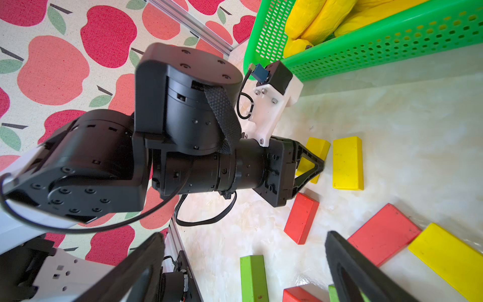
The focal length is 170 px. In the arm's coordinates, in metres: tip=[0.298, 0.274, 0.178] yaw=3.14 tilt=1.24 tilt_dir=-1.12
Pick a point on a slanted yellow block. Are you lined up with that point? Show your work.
Slanted yellow block: at (317, 146)
Where the gripper would land if lowered straight down: (365, 250)
Error right in the image ≈ -0.015 m
Error up in the image ≈ 0.125 m
Image right, in the arm's axes = (cos(yaw), sin(yaw)) = (cos(3.14), sin(3.14)) = (-1.000, 0.002)
Image up, in the arm's axes = (-sin(yaw), cos(yaw)) = (-0.002, -1.000)
Move = error right · image right + error up · image up = -0.015 · (-1.000, 0.002) + 0.125 · (-0.002, -1.000) = (0.015, -0.125) m
Goal = tip + move = (0.298, 0.274) + (0.015, -0.125) = (0.313, 0.149) m
Length of the move = √(0.015² + (-0.125)²) = 0.126 m
Lined up (within 0.02 m)? 0.126 ≥ 0.02, so no
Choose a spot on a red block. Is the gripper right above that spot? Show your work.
Red block: at (386, 234)
Where the gripper would land if lowered straight down: (365, 250)
Error right in the image ≈ 0.028 m
Error up in the image ≈ 0.012 m
Image right, in the arm's axes = (cos(yaw), sin(yaw)) = (cos(3.14), sin(3.14)) = (-1.000, 0.002)
Image up, in the arm's axes = (-sin(yaw), cos(yaw)) = (-0.002, -1.000)
Move = error right · image right + error up · image up = 0.028 · (-1.000, 0.002) + 0.012 · (-0.002, -1.000) = (-0.028, -0.012) m
Goal = tip + move = (0.298, 0.274) + (-0.028, -0.012) = (0.270, 0.262) m
Length of the move = √((-0.028)² + (-0.012)²) = 0.030 m
Lined up (within 0.02 m)? 0.030 ≥ 0.02, so no
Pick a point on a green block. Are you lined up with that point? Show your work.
Green block: at (252, 264)
Where the gripper would land if lowered straight down: (365, 250)
Error right in the image ≈ -0.160 m
Error up in the image ≈ -0.016 m
Image right, in the arm's axes = (cos(yaw), sin(yaw)) = (cos(3.14), sin(3.14)) = (-1.000, 0.002)
Image up, in the arm's axes = (-sin(yaw), cos(yaw)) = (-0.002, -1.000)
Move = error right · image right + error up · image up = -0.160 · (-1.000, 0.002) + (-0.016) · (-0.002, -1.000) = (0.160, 0.016) m
Goal = tip + move = (0.298, 0.274) + (0.160, 0.016) = (0.458, 0.290) m
Length of the move = √(0.160² + 0.016²) = 0.161 m
Lined up (within 0.02 m)? 0.161 ≥ 0.02, so no
